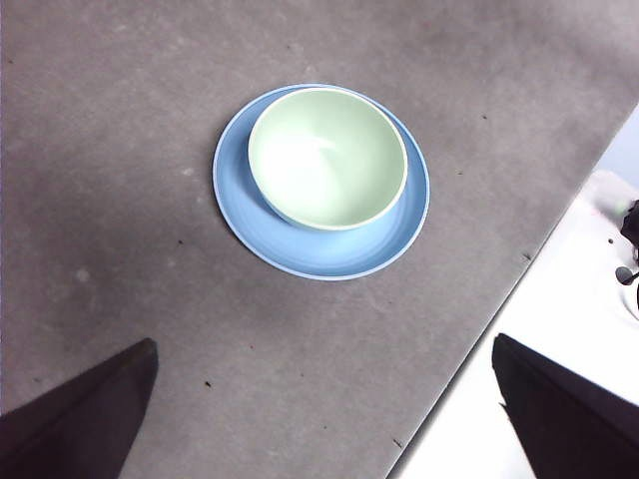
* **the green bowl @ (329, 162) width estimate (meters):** 0.14
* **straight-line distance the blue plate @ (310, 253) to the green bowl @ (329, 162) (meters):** 0.10
